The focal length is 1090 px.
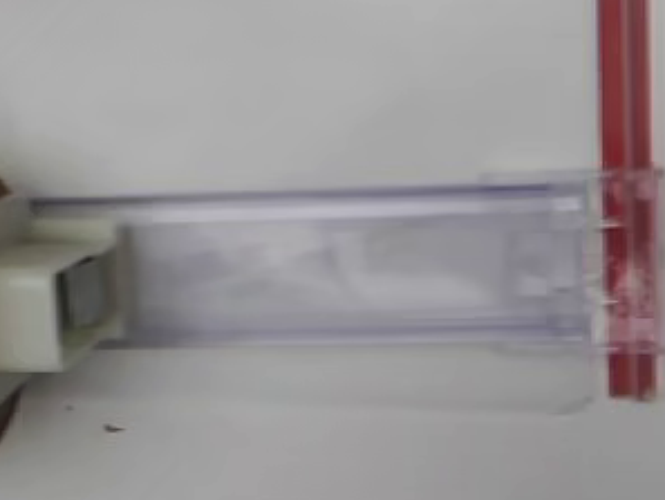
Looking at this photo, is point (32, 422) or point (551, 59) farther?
point (32, 422)

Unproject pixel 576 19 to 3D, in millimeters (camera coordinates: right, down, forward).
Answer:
(49, -46, 218)

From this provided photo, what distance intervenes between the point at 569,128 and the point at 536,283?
0.109 ft

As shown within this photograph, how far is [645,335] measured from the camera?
0.747 ft

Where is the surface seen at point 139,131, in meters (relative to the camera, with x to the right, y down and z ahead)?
(-0.041, -0.025, 0.240)

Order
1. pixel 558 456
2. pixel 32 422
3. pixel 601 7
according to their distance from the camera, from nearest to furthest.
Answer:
pixel 601 7 < pixel 558 456 < pixel 32 422

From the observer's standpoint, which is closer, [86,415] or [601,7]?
[601,7]

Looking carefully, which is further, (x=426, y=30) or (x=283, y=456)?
(x=283, y=456)

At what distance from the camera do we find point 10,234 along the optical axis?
0.749ft

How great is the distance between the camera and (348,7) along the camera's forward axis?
226mm

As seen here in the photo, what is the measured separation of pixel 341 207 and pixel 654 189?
6.6 centimetres

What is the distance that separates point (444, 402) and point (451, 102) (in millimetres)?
66

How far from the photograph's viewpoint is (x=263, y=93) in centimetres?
23.3

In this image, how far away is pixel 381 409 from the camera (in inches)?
9.57

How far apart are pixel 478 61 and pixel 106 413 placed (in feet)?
0.382

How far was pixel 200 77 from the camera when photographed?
0.770 feet

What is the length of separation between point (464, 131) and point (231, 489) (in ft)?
0.325

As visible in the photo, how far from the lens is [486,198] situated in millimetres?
228

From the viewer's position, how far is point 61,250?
0.229 m

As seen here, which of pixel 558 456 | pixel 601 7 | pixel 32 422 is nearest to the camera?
pixel 601 7

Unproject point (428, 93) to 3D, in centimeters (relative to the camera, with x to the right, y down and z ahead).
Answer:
(2.0, -3.2, 22.6)

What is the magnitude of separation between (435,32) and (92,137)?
77 mm

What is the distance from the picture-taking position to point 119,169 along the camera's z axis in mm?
242
